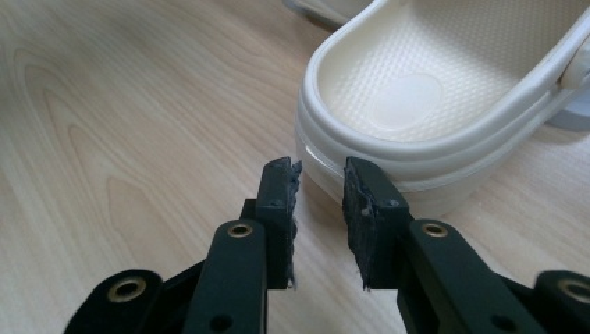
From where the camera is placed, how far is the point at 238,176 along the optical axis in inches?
6.78

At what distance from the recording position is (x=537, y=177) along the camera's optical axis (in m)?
0.155

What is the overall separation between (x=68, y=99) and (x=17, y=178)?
64 millimetres

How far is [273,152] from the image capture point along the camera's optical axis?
0.178 m

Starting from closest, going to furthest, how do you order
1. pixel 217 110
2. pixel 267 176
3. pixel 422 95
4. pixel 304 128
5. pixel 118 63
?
pixel 267 176
pixel 304 128
pixel 422 95
pixel 217 110
pixel 118 63

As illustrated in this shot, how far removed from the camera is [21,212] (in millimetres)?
174

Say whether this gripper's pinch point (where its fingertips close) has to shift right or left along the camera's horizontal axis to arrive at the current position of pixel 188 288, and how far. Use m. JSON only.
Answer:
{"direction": "left", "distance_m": 0.032}

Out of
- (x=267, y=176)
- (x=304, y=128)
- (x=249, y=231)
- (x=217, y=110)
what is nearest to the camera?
(x=249, y=231)

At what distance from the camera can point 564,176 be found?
0.155 meters

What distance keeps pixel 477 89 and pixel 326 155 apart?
96 mm

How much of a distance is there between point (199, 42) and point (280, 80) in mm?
79

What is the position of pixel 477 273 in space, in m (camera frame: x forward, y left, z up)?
(0.057, -0.035, -0.020)

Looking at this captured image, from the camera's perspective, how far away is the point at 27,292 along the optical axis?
151 mm

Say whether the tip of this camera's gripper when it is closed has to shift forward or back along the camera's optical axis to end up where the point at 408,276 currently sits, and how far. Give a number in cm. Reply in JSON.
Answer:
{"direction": "back", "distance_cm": 4.1}

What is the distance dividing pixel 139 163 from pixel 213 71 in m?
0.083

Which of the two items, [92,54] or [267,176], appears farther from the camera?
[92,54]

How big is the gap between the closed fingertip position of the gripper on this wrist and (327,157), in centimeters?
1.8

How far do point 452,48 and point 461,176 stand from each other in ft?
0.295

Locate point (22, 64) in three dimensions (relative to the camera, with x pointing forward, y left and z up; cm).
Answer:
(24.1, 21.8, 8.2)

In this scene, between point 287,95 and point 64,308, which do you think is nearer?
point 64,308

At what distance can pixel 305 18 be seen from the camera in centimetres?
23.7

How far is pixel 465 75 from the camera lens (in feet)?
0.539

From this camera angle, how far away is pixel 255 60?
21.9 centimetres

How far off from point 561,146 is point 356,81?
11.6 cm

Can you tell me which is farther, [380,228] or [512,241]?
[512,241]

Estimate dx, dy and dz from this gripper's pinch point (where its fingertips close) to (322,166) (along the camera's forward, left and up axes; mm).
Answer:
(16, -3, 7)

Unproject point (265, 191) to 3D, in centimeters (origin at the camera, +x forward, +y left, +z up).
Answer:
(8.2, 0.8, -0.7)
